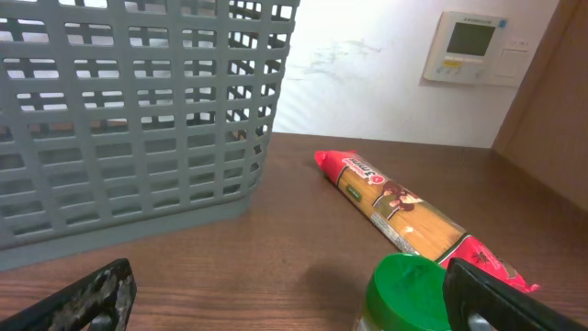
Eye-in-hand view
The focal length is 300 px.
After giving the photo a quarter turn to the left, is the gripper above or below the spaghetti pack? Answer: Below.
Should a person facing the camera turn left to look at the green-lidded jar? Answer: Yes.
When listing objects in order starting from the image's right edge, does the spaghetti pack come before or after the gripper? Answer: Before.
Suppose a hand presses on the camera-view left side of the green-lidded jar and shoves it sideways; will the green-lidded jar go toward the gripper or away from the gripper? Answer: Away from the gripper.
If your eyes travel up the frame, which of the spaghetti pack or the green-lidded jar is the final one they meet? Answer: The spaghetti pack.
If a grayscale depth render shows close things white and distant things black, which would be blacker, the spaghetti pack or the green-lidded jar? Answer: The spaghetti pack.
